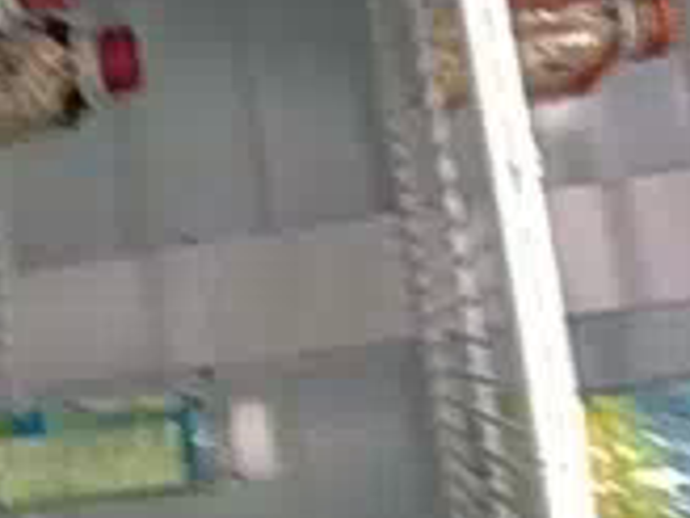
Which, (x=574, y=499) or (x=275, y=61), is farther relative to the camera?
(x=275, y=61)

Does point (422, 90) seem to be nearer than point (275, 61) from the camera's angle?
Yes

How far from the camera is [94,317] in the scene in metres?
0.618

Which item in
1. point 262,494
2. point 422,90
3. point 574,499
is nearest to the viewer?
point 574,499

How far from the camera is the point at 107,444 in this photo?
0.438m

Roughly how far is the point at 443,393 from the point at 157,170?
25.1 centimetres

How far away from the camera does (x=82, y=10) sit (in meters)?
0.646

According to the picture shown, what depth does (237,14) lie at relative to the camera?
651mm

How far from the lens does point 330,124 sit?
2.136 ft

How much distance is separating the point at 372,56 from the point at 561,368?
0.412 metres

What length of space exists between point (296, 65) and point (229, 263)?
15.0 centimetres

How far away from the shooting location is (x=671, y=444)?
0.330 metres

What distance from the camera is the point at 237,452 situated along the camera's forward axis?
1.457 feet

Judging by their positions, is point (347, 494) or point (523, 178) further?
point (347, 494)

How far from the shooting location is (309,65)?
2.140ft

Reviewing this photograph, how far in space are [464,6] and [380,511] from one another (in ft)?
1.319

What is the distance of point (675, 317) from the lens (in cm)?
63.7

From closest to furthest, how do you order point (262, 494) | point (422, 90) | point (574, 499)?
point (574, 499) → point (422, 90) → point (262, 494)

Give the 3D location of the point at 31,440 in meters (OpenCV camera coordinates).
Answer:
(-0.158, 0.091, 0.441)

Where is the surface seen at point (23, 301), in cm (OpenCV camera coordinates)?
(-22.7, 3.0, 61.6)

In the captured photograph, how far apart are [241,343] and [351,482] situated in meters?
0.117

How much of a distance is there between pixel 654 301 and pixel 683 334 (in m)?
0.038

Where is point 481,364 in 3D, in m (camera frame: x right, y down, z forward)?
(0.059, 0.048, 0.429)
